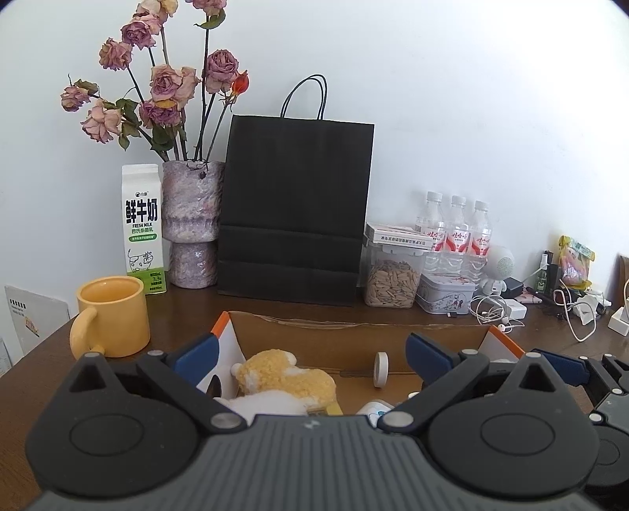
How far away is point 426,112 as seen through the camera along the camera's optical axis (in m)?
0.55

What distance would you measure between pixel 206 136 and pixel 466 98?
586 mm

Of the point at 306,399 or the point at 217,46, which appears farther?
the point at 217,46

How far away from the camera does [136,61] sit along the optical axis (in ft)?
1.60

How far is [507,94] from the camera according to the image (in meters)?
0.53

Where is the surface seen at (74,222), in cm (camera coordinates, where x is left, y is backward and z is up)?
(64.7, -59.6, 10.8)

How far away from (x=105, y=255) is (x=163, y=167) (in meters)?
0.34

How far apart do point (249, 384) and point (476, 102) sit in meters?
0.72

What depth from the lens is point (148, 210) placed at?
0.44 meters

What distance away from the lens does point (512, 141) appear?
1.839 ft

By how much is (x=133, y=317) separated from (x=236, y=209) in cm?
26.3

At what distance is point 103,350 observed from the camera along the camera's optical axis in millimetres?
277

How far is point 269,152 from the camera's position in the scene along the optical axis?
1.559ft

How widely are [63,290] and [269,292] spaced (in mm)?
687

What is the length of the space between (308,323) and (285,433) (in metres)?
0.26

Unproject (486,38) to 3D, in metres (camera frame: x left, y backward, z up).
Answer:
(-0.445, -0.484, 0.574)

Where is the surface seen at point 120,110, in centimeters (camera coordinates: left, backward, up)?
(32.1, -36.3, 25.4)

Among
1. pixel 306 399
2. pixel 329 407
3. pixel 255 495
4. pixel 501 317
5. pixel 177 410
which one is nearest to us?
pixel 255 495

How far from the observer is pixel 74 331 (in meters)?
0.23

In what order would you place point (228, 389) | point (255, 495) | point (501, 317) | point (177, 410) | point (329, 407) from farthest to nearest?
point (501, 317) → point (228, 389) → point (329, 407) → point (177, 410) → point (255, 495)

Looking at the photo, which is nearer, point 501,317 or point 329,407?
point 329,407

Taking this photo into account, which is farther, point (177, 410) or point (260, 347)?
point (260, 347)

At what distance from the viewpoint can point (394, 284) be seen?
52.4cm
